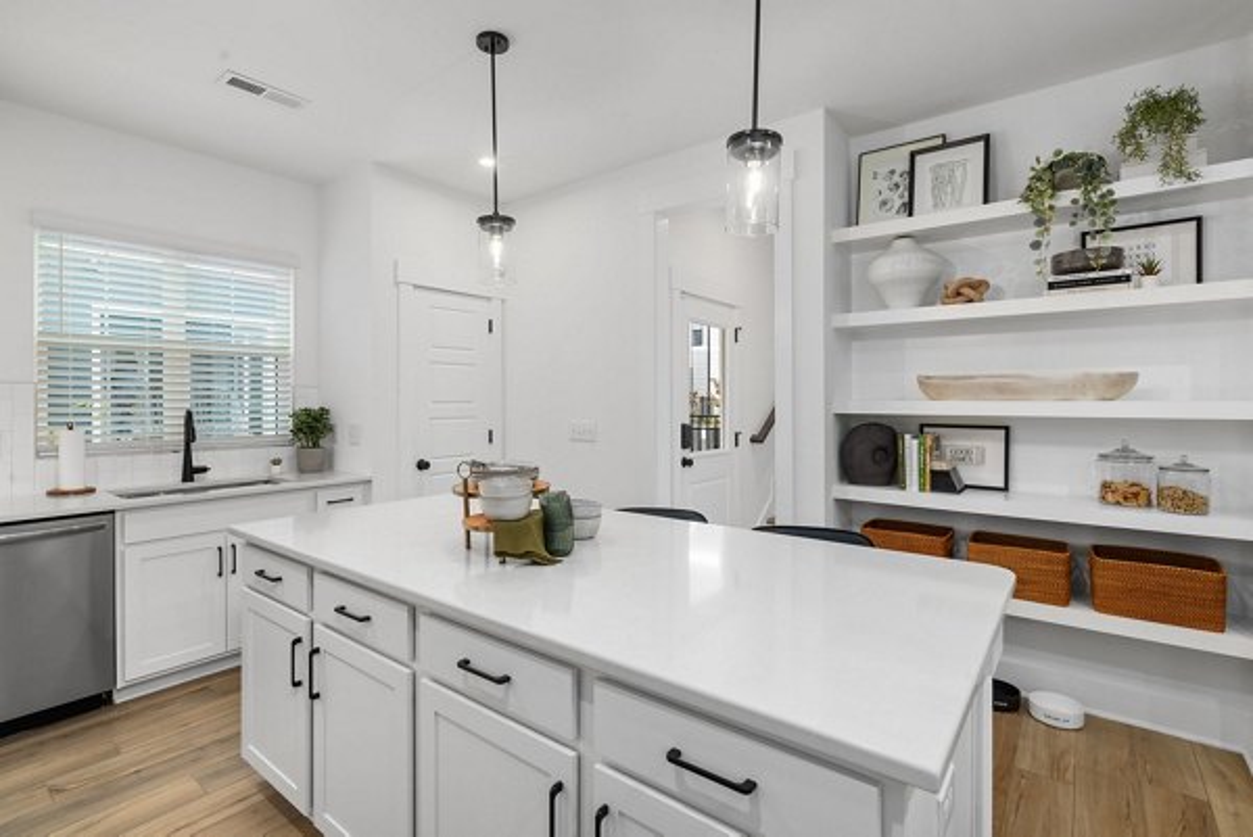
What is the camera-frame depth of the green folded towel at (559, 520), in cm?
166.2
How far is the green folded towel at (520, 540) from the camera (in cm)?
158.9
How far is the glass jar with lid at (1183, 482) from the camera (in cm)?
241.8
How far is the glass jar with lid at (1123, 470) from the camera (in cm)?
255.7
